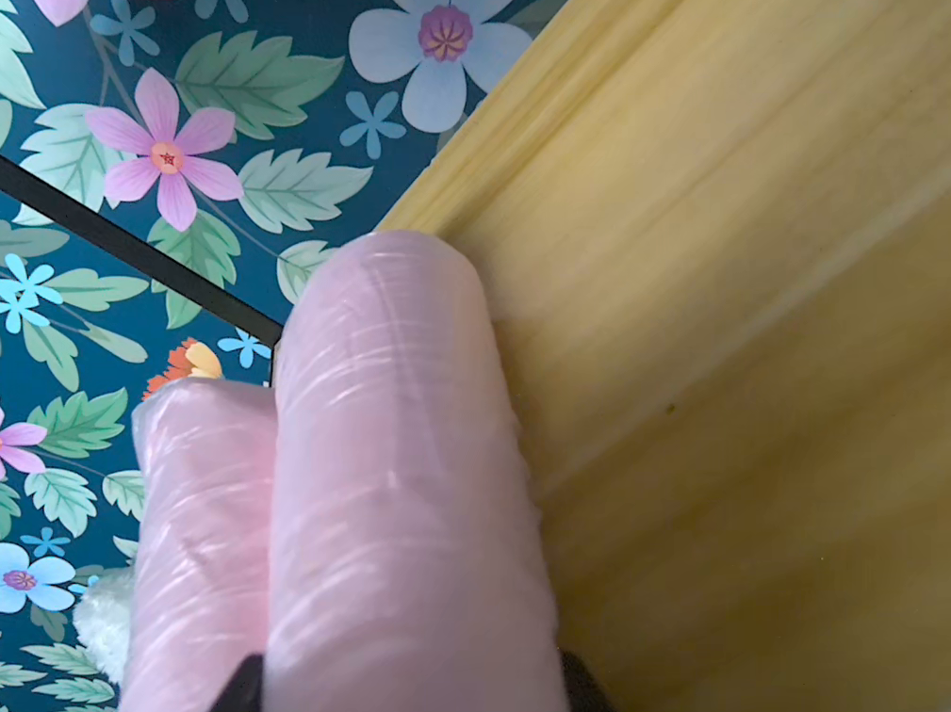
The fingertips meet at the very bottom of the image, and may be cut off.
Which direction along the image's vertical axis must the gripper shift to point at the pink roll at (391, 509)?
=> Up.
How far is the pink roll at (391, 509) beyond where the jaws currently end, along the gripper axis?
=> ~0.7 centimetres.
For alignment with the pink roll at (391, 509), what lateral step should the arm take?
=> Left: 0.5 centimetres.
